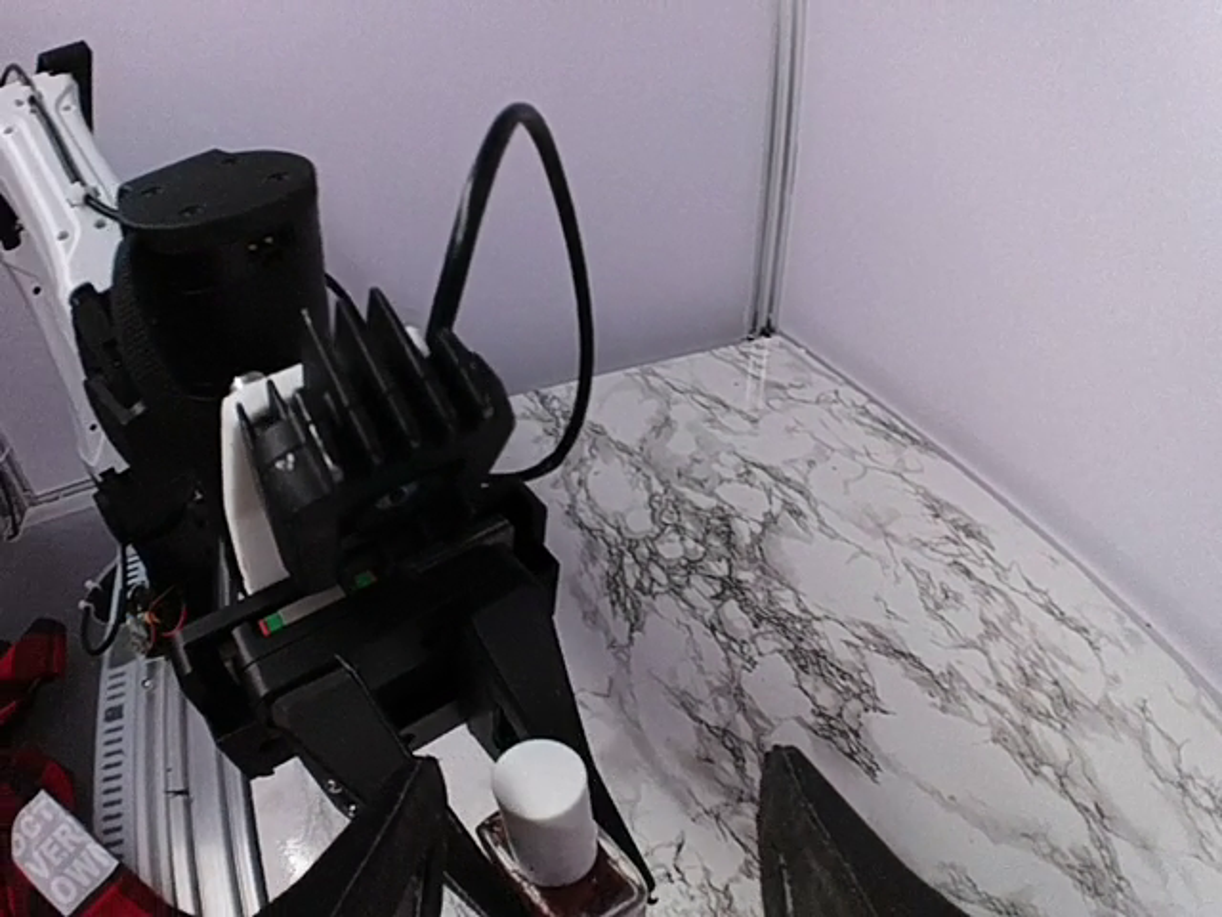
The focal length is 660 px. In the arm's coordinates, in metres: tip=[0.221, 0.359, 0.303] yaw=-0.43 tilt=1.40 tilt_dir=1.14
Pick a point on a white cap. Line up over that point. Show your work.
White cap: at (541, 784)
Where the gripper would land: (601, 815)
Gap right in the image ≈ -0.009 m
Gap up in the image ≈ 0.000 m
Image right, in the arm's axes = (cos(yaw), sin(yaw)) = (cos(-0.43), sin(-0.43)) = (0.909, -0.417)
Image up, in the arm's axes = (-sin(yaw), cos(yaw)) = (0.417, 0.909)
Move = gap right × image right + gap up × image up = -0.009 × (0.909, -0.417) + 0.000 × (0.417, 0.909) = (-0.008, 0.004) m
Goal = tip + move = (0.221, 0.359) + (-0.008, 0.004) = (0.213, 0.363) m
Length of the move = √((-0.008)² + 0.004²) = 0.009 m
Already lined up (within 0.02 m)? 0.009 < 0.02, so yes
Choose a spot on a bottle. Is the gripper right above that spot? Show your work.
Bottle: at (545, 841)
Where the gripper would land: (601, 815)
Gap right in the image ≈ -0.009 m
Gap up in the image ≈ -0.006 m
Image right, in the arm's axes = (cos(yaw), sin(yaw)) = (cos(-0.43), sin(-0.43)) = (0.909, -0.417)
Image up, in the arm's axes = (-sin(yaw), cos(yaw)) = (0.417, 0.909)
Move = gap right × image right + gap up × image up = -0.009 × (0.909, -0.417) + (-0.006) × (0.417, 0.909) = (-0.011, -0.002) m
Goal = tip + move = (0.221, 0.359) + (-0.011, -0.002) = (0.210, 0.357) m
Length of the move = √((-0.011)² + (-0.002)²) = 0.011 m
Lined up (within 0.02 m)? 0.011 < 0.02, so yes
